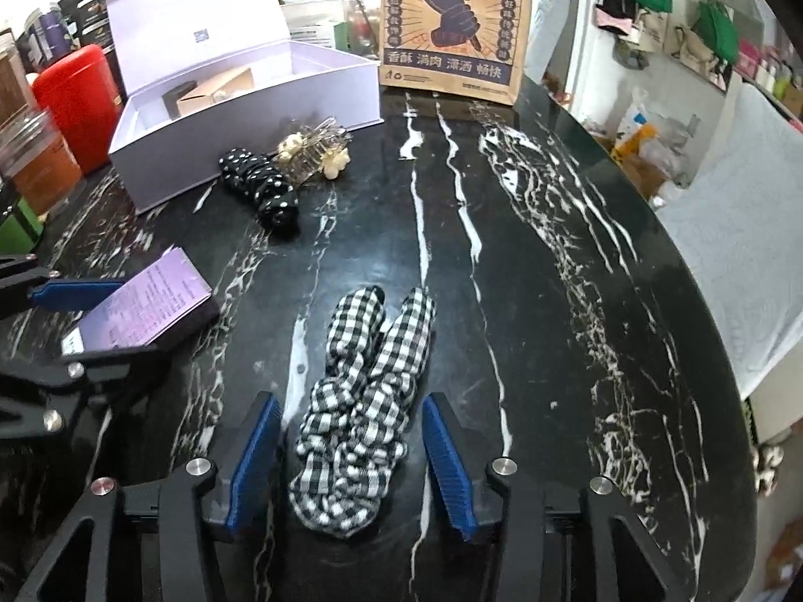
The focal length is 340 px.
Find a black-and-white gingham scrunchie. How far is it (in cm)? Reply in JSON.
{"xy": [350, 445], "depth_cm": 10.2}
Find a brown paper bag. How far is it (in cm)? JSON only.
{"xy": [455, 49], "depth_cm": 26.6}
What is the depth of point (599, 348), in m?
0.13
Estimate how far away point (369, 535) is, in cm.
10.2
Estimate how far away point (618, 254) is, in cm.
16.7
